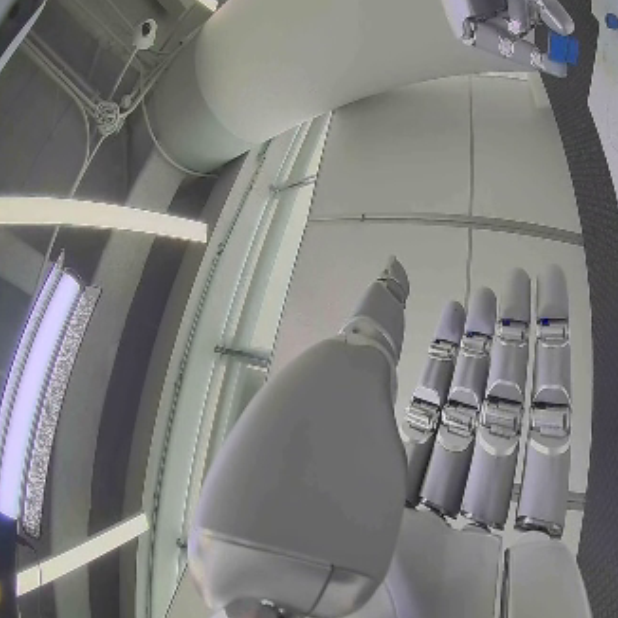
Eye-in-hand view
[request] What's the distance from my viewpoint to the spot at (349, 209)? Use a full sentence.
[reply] The distance between the lens and the spot at (349, 209) is 1.33 m.
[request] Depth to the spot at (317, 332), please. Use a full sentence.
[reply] The spot at (317, 332) lies at roughly 1.19 m from the camera.
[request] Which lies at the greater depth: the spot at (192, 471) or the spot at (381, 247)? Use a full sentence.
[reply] Checking the spot at (192, 471) against the spot at (381, 247), the farther from the camera turns out to be the spot at (192, 471).
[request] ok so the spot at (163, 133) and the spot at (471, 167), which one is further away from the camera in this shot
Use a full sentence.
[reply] When the spot at (163, 133) and the spot at (471, 167) are compared by camera distance, the farther is the spot at (163, 133).
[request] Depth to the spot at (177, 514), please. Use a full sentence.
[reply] Seen from the camera, the spot at (177, 514) lies at a depth of 1.67 m.
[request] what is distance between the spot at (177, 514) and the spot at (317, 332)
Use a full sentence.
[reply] The Euclidean distance from the spot at (177, 514) to the spot at (317, 332) measures 1.68 m.
